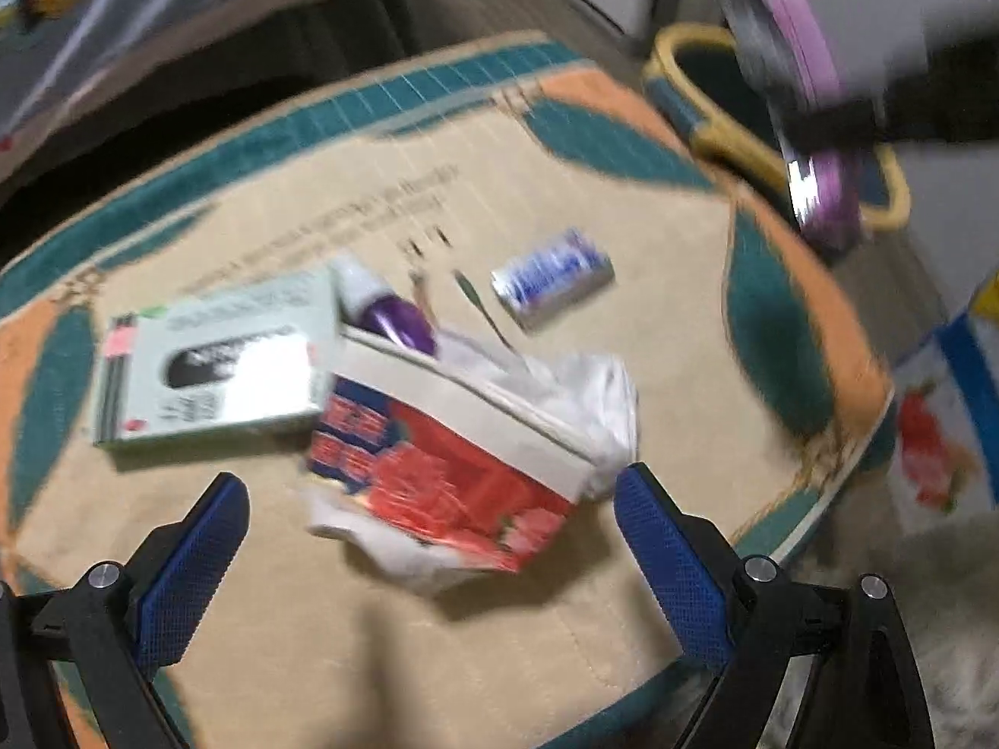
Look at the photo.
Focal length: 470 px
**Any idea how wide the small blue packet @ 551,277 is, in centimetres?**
Close to 3.0 cm.

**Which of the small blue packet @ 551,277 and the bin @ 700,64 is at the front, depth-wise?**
The nearer one is the small blue packet.

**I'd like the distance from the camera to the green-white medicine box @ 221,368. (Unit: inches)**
Roughly 7.2 in from the viewpoint.

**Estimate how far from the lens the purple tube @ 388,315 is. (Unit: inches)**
7.5 in.

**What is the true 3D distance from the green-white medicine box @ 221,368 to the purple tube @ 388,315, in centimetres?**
Best guess: 7.5 cm.

